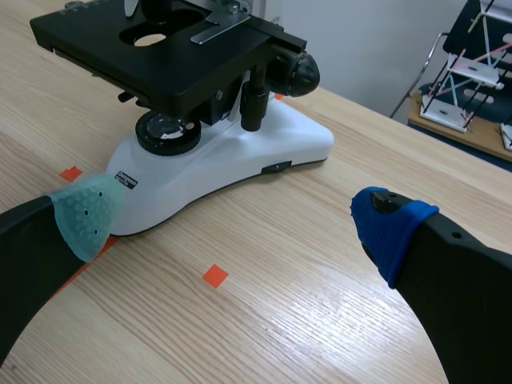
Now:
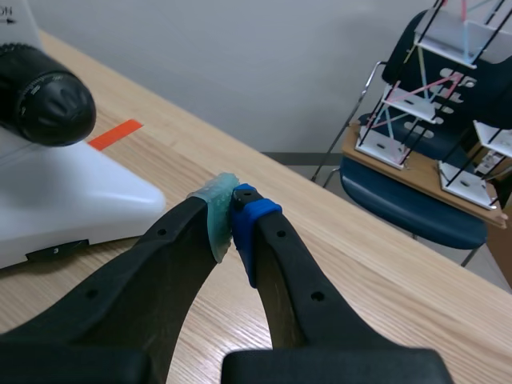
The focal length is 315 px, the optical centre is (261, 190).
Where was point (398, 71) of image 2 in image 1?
[463, 40]
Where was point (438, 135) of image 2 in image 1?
[498, 100]
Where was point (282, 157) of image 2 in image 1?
hidden
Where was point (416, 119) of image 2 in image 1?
[478, 85]
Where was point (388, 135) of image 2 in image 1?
[451, 101]
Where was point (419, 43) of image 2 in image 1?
[486, 12]
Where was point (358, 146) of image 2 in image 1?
[423, 113]
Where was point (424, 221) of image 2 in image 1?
hidden
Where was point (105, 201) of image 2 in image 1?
[304, 135]
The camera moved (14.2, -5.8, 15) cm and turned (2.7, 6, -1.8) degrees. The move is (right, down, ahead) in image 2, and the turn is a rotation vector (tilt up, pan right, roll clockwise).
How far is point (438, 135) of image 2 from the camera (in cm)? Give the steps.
In image 1: (498, 100)
Lens distortion: too large to triangulate
Depth by eye ≈ 107.3 cm
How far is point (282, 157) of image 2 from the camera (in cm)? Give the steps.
In image 1: hidden, so can't triangulate
Depth by eye ≈ 142.1 cm
